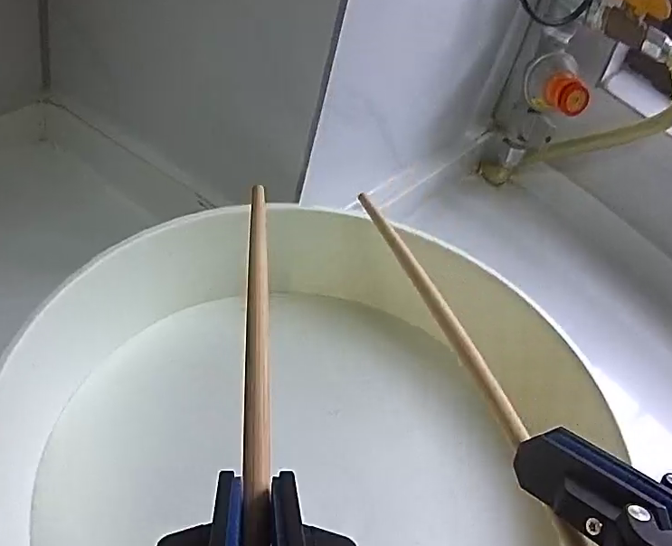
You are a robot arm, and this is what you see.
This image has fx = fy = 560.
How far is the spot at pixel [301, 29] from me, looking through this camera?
25.3 centimeters
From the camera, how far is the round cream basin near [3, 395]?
17.9 centimeters
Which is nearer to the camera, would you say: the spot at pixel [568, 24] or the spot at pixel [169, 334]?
The spot at pixel [169, 334]
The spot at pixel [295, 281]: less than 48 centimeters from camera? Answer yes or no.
Yes
